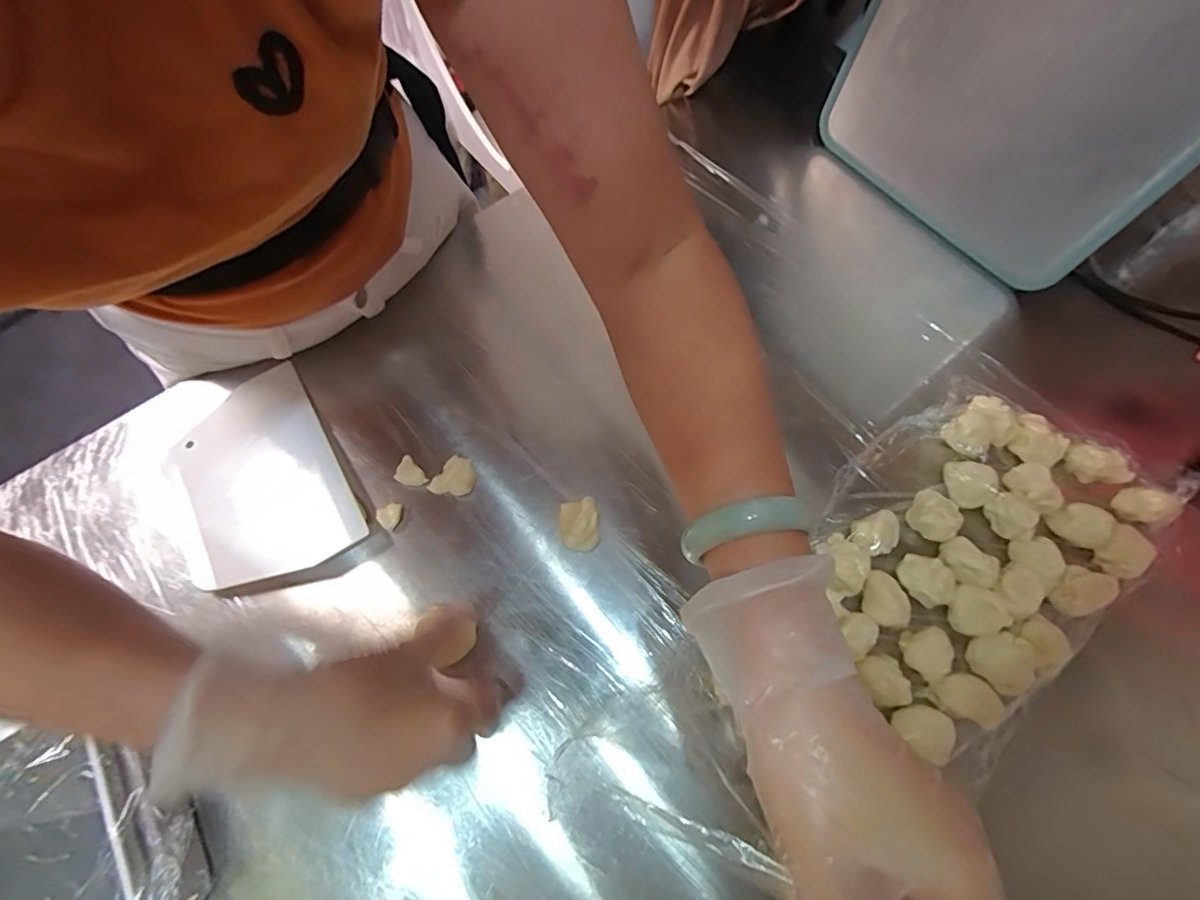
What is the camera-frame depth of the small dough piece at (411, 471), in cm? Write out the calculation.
Edges: (401, 458), (426, 484)
Actual size across the line of sight ≈ 2.9 cm
Apparent size = √((426 - 401)² + (484 - 458)²) = 36 px
Focal length ≈ 520 px
Distance from the camera = focal length · actual size / apparent size = 520 · 2.9 / 36 = 41.9 cm
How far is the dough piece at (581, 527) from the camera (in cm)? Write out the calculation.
Edges: (583, 497), (583, 552)
Actual size across the line of sight ≈ 4.2 cm
Apparent size = 552 - 497 = 55 px
Distance from the camera = focal length · actual size / apparent size = 520 · 4.2 / 55 = 39.7 cm
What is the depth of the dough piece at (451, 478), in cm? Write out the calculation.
Edges: (427, 485), (475, 484)
Actual size across the line of sight ≈ 3.9 cm
Apparent size = √((475 - 427)² + (485 - 484)²) = 48 px
Distance from the camera = focal length · actual size / apparent size = 520 · 3.9 / 48 = 42.2 cm
